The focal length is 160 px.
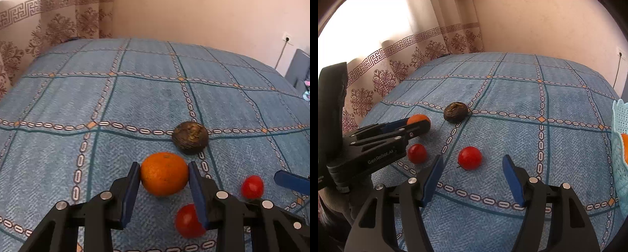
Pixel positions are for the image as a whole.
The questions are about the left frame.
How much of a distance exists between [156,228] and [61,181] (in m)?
0.10

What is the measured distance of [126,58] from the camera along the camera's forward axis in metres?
0.31

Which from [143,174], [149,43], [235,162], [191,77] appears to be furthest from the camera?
[149,43]

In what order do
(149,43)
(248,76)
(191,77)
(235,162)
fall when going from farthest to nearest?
1. (149,43)
2. (248,76)
3. (191,77)
4. (235,162)

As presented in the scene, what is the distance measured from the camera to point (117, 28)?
3.105 ft

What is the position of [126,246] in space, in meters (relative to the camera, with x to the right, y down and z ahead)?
(-0.024, 0.094, 0.092)

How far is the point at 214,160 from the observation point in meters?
0.16

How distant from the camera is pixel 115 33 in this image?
0.98m

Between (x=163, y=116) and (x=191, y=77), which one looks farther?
(x=191, y=77)

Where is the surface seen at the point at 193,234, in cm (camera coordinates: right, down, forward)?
(2.8, 8.1, 9.3)

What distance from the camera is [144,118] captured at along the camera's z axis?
0.19 metres

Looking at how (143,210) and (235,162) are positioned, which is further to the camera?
(235,162)

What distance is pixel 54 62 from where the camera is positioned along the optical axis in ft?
0.92

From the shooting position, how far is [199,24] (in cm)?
92.6

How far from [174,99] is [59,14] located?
533 millimetres

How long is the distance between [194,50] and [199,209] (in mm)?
463

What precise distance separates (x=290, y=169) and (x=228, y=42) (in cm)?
118.4

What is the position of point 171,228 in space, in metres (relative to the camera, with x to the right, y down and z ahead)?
(0.012, 0.086, 0.109)

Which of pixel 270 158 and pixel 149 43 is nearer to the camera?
pixel 270 158

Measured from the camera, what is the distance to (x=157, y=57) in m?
0.33

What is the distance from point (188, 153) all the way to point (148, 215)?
0.08 metres

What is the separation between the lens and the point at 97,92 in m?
0.22

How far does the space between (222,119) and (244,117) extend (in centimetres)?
4.7
